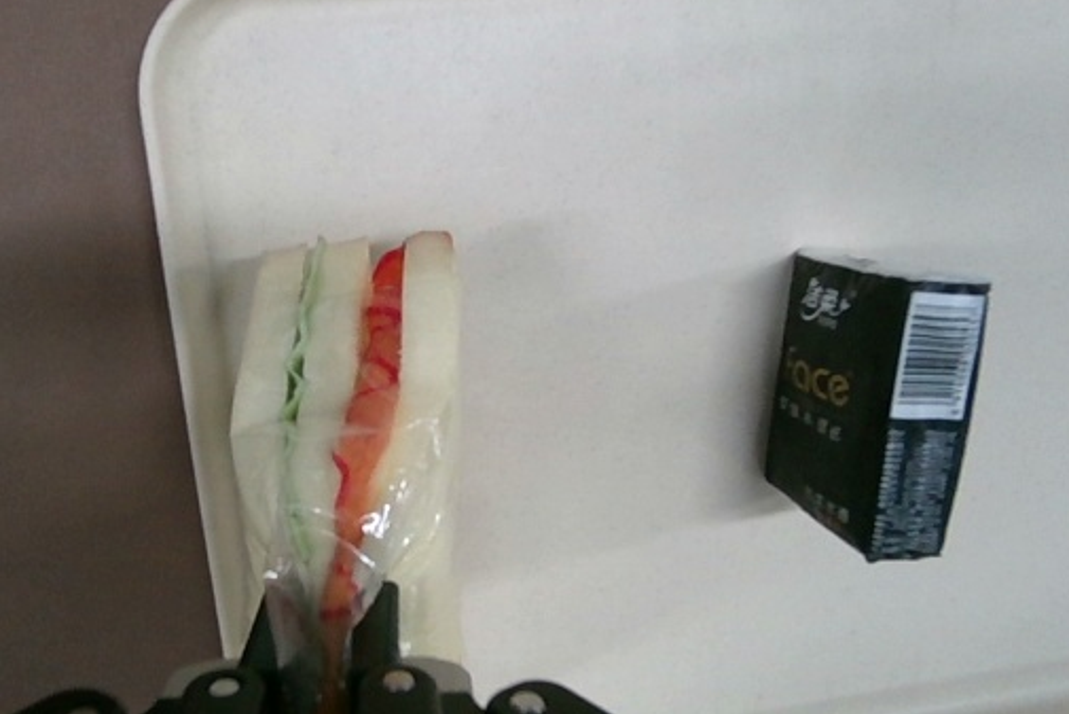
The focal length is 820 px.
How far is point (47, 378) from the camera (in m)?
0.232
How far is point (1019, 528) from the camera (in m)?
0.280
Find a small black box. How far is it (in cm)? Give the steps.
Location: (875, 401)
Edge pixels: (849, 546), (892, 276)
Size in the image = sqrt((892 - 849)^2 + (546 - 276)^2) = 273 px
Actual size: about 7.0 cm
Distance from the camera = focal length * actual size / size in the image = 820 * 7.0 / 273 = 21.0 cm
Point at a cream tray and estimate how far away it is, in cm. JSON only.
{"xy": [604, 77], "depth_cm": 23.6}
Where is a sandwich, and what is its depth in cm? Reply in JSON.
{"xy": [346, 420], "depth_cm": 15.3}
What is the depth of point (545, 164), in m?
0.238
